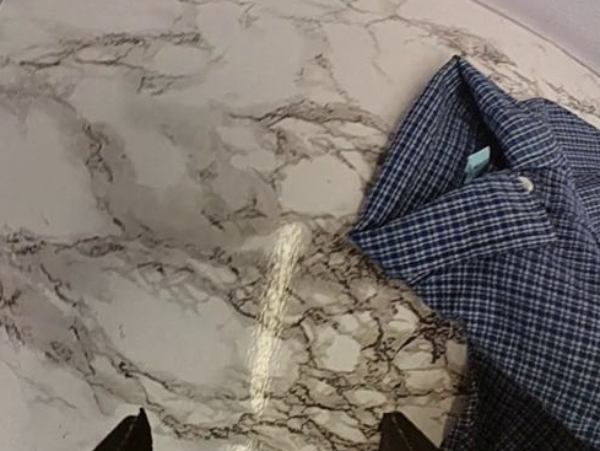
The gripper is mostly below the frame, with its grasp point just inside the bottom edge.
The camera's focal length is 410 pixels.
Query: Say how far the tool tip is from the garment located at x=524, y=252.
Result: Roughly 7.2 in
